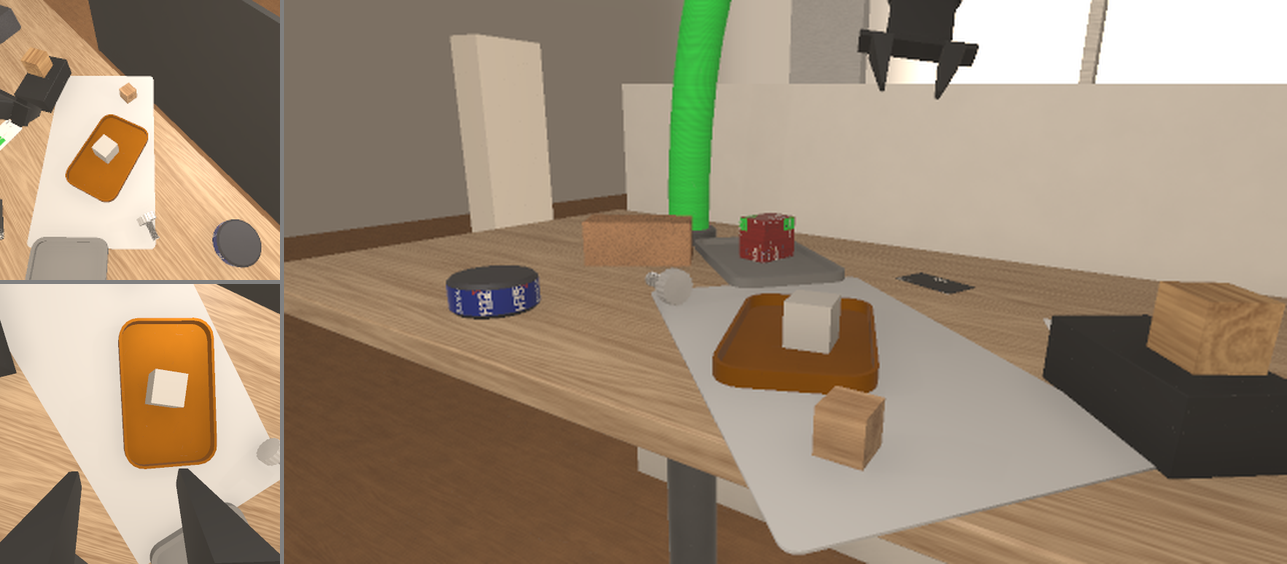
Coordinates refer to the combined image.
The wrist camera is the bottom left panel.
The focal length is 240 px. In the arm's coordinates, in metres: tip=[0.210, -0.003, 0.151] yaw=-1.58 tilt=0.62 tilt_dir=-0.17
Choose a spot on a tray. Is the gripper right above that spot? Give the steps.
Tray: at (163, 425)
Where the gripper would land if lowered straight down: (110, 433)
Offset right in the image ≈ 0.075 m
Offset up in the image ≈ 0.009 m
Image right, in the arm's axes = (cos(yaw), sin(yaw)) = (cos(-1.58), sin(-1.58)) = (-0.009, -1.000)
Image up, in the arm's axes = (-sin(yaw), cos(yaw)) = (1.000, -0.009)
Move = offset right · image right + offset up · image up = 0.075 · (-0.009, -1.000) + 0.009 · (1.000, -0.009) = (0.008, -0.075) m
Target = tip + move = (0.210, -0.003) + (0.008, -0.075) = (0.218, -0.078) m
Distance to move = √(0.008² + (-0.075)²) = 0.075 m
Lined up (within 0.02 m)? 0.075 ≥ 0.02, so no
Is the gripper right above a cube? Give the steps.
Cube: at (166, 388)
Where the gripper would land if lowered straight down: (110, 433)
Offset right in the image ≈ 0.068 m
Offset up in the image ≈ 0.056 m
Image right, in the arm's axes = (cos(yaw), sin(yaw)) = (cos(-1.58), sin(-1.58)) = (-0.009, -1.000)
Image up, in the arm's axes = (-sin(yaw), cos(yaw)) = (1.000, -0.009)
Move = offset right · image right + offset up · image up = 0.068 · (-0.009, -1.000) + 0.056 · (1.000, -0.009) = (0.055, -0.069) m
Target = tip + move = (0.210, -0.003) + (0.055, -0.069) = (0.265, -0.072) m
Distance to move = √(0.055² + (-0.069)²) = 0.088 m
Lined up (within 0.02 m)? 0.088 ≥ 0.02, so no
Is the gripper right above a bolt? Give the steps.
Bolt: at (275, 455)
Where the gripper would land if lowered straight down: (110, 433)
Offset right in the image ≈ 0.220 m
Offset up in the image ≈ -0.034 m
Image right, in the arm's axes = (cos(yaw), sin(yaw)) = (cos(-1.58), sin(-1.58)) = (-0.009, -1.000)
Image up, in the arm's axes = (-sin(yaw), cos(yaw)) = (1.000, -0.009)
Move = offset right · image right + offset up · image up = 0.220 · (-0.009, -1.000) + (-0.034) · (1.000, -0.009) = (-0.036, -0.220) m
Target = tip + move = (0.210, -0.003) + (-0.036, -0.220) = (0.174, -0.223) m
Distance to move = √((-0.036)² + (-0.220)²) = 0.223 m
Lined up (within 0.02 m)? 0.223 ≥ 0.02, so no
